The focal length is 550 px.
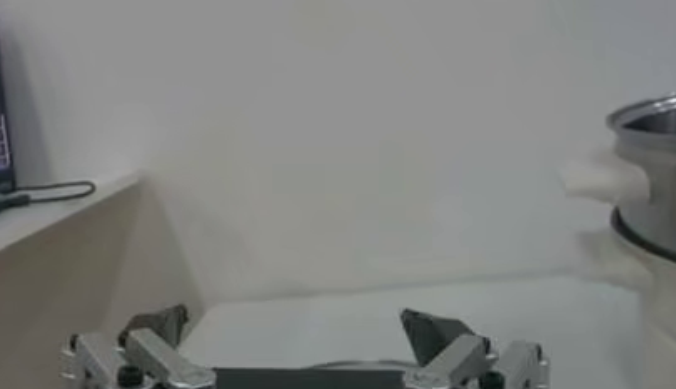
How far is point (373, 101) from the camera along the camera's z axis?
0.693 meters

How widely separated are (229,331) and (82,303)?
282mm

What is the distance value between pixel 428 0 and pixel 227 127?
0.296 meters

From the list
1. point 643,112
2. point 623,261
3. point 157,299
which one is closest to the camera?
point 623,261

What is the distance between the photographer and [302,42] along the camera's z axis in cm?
69.0

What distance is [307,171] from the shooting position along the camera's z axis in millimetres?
720

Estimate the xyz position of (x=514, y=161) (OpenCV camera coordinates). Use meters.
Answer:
(0.209, -0.040, 0.685)

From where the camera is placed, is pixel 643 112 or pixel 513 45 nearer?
pixel 643 112

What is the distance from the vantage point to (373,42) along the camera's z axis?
0.680m

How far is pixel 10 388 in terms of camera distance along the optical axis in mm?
848

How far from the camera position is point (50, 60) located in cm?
73.7

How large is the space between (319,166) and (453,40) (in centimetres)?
22.2

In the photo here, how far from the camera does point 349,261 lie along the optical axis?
28.98 inches

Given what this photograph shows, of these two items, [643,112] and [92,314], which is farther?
[92,314]

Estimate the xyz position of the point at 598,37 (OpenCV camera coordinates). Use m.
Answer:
(0.290, -0.177, 0.648)

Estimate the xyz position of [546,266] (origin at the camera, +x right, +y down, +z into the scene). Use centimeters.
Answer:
(25.1, 8.7, 70.1)

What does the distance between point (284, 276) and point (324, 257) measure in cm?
6.3

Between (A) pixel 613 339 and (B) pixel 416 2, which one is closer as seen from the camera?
(A) pixel 613 339

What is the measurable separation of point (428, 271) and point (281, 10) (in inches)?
14.96

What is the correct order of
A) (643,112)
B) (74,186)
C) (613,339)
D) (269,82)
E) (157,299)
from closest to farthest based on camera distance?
(643,112), (613,339), (74,186), (269,82), (157,299)

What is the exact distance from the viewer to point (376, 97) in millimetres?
692

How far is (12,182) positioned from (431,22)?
23.79 inches

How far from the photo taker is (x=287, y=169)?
2.375 feet
